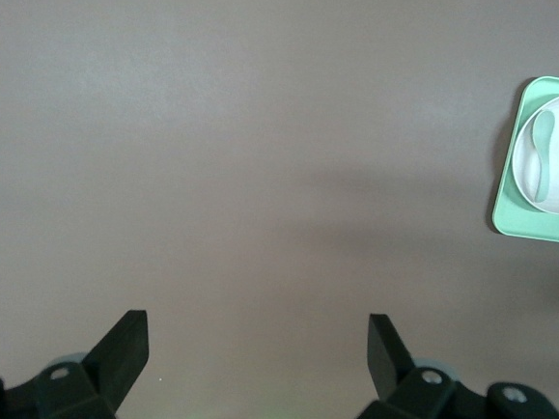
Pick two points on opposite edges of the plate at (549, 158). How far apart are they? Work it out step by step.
Actual size ≈ 18.5 cm
Endpoints: (549, 101), (549, 212)
Size in the image = 212 − 101 = 111 px
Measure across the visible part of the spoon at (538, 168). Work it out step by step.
Actual size ≈ 15.2 cm
Endpoints: (536, 202), (544, 110)
Size in the image = √((544 − 536)² + (202 − 110)²) = 92 px
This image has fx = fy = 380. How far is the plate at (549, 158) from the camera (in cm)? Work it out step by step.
Distance = focal length × actual size ÷ size in the image = 380 × 18.5 ÷ 111 = 63.3 cm
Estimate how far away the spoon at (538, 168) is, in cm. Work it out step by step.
Distance = focal length × actual size ÷ size in the image = 380 × 15.2 ÷ 92 = 62.8 cm
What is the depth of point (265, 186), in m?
0.615
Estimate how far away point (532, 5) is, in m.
0.584
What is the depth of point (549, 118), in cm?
60.6
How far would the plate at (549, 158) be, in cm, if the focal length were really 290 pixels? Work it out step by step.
Distance = focal length × actual size ÷ size in the image = 290 × 18.5 ÷ 111 = 48.3 cm
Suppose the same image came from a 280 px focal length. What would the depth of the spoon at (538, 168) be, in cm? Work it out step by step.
Distance = focal length × actual size ÷ size in the image = 280 × 15.2 ÷ 92 = 46.3 cm
